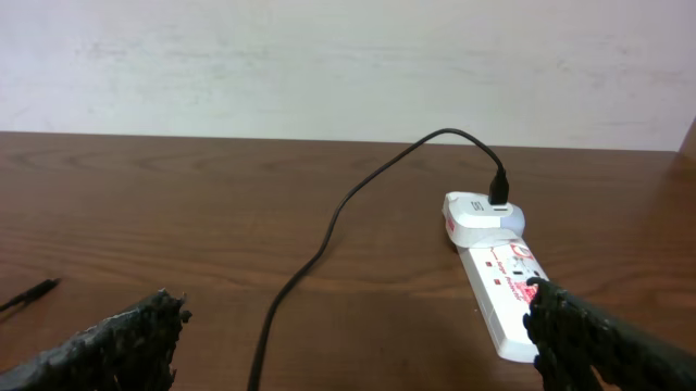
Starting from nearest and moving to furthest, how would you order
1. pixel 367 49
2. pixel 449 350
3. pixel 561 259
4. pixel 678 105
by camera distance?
pixel 449 350 < pixel 561 259 < pixel 367 49 < pixel 678 105

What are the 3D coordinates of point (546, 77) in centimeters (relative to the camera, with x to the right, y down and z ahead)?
(32.6, -18.8, 56.6)

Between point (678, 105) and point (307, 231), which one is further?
point (678, 105)

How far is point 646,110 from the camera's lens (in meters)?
0.588

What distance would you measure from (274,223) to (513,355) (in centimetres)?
26.8

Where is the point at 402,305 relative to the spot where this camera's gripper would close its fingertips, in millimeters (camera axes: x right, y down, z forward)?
(51, 63, 212)

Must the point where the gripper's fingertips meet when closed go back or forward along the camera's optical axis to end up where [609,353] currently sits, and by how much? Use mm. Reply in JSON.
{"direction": "back", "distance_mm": 27}

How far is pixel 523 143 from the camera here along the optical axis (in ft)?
2.048

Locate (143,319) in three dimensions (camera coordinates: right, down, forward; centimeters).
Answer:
(-4.7, 2.9, 8.1)

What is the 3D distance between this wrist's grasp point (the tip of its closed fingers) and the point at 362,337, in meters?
0.202

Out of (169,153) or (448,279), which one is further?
(169,153)

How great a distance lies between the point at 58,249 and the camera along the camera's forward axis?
1.206 feet

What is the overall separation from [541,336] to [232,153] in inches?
21.08

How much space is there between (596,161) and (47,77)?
2.980 ft

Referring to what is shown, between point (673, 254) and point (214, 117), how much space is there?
0.651 metres

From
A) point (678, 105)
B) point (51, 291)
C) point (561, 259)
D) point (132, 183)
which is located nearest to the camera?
point (51, 291)

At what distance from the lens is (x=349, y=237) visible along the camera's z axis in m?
0.386

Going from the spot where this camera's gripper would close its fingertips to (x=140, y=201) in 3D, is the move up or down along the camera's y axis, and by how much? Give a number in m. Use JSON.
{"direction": "up", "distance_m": 0.025}

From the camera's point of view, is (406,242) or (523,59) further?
(523,59)

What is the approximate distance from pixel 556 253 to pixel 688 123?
45.8 centimetres

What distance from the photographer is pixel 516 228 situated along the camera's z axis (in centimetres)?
33.8

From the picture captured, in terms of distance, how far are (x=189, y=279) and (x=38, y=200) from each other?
0.921 ft

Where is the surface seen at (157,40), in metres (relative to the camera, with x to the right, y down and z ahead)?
(-0.290, -0.237, 0.541)

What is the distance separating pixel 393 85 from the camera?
22.52 inches

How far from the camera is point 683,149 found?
1.995ft

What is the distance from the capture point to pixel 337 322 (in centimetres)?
29.2

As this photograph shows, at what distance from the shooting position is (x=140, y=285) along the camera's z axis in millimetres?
326
